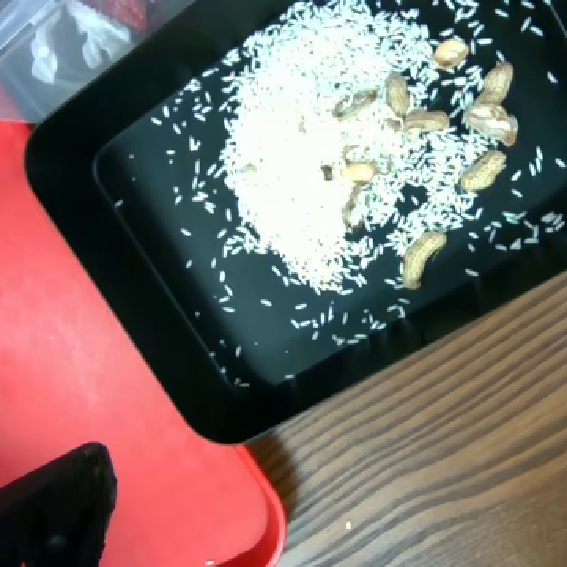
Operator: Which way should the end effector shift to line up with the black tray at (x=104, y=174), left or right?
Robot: Left.
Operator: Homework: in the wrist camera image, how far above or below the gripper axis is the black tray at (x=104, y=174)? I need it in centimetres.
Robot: Up: 0.9 cm.
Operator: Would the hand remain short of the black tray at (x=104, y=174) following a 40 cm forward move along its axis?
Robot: No.
